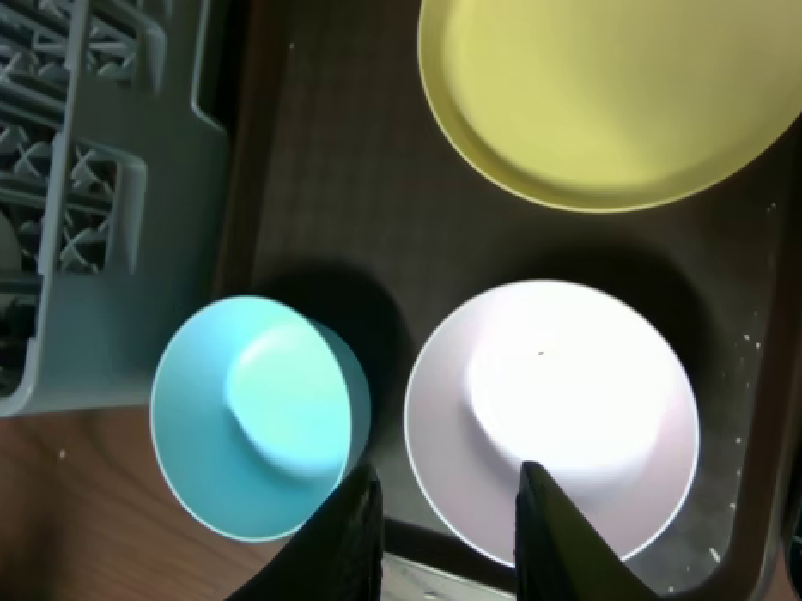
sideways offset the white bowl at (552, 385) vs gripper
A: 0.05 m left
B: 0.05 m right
B
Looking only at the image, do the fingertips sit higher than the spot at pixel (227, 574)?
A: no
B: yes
B
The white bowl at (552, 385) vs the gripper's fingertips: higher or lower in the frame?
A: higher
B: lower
A
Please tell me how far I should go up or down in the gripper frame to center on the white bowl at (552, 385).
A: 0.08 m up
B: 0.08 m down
B
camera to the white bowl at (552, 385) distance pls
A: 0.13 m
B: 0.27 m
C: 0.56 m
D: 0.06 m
B
